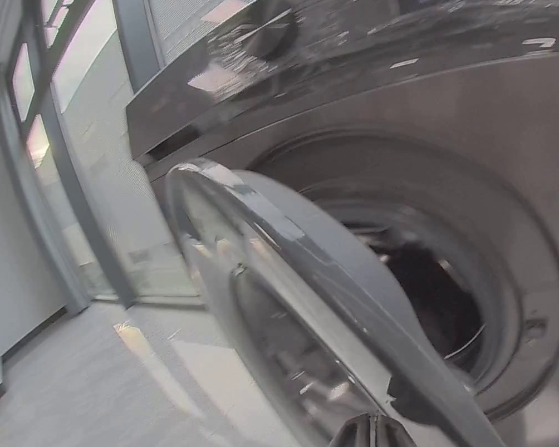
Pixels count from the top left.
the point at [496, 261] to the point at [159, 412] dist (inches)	49.2
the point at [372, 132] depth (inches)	9.0
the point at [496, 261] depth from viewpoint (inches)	8.2
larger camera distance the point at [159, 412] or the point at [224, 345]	point at [224, 345]
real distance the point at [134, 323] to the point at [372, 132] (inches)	89.0
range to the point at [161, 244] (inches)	71.5
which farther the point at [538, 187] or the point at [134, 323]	point at [134, 323]
